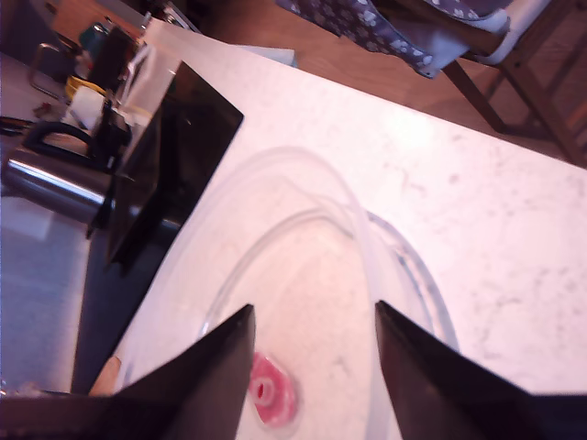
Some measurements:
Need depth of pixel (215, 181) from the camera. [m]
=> Roughly 0.502 m
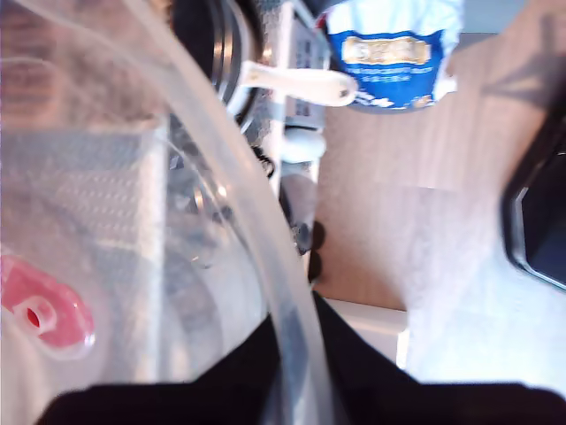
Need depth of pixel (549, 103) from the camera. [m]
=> Roughly 0.845 m
